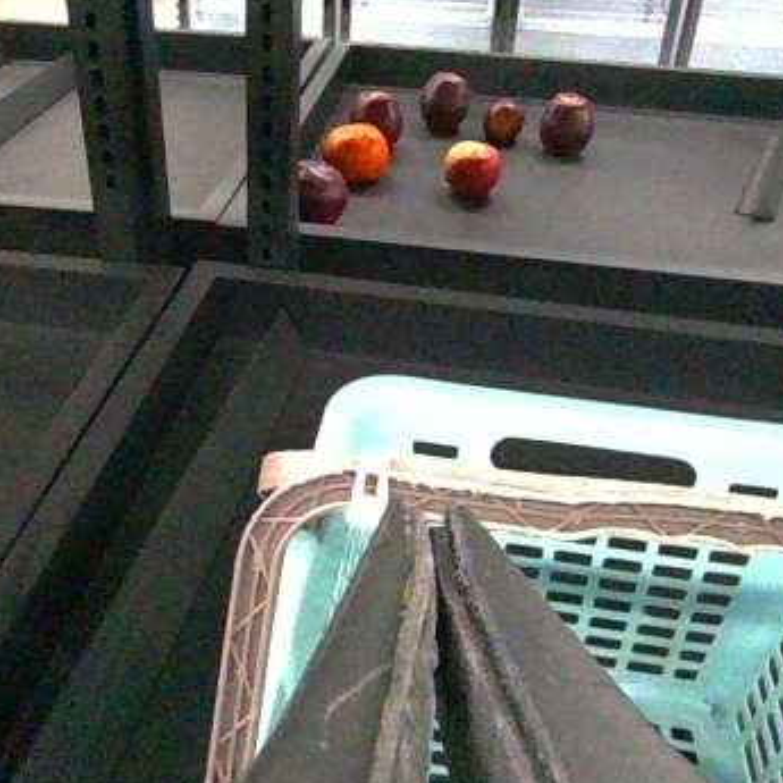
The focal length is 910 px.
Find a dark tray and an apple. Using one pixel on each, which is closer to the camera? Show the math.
Dark tray: pixel (248, 355), depth ≈ 87.5 cm
Apple: pixel (470, 164), depth ≈ 120.6 cm
Depths: 87.5 < 120.6
Closer: dark tray
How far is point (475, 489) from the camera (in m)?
0.273
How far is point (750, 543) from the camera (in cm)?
26.2
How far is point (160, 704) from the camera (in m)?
0.545
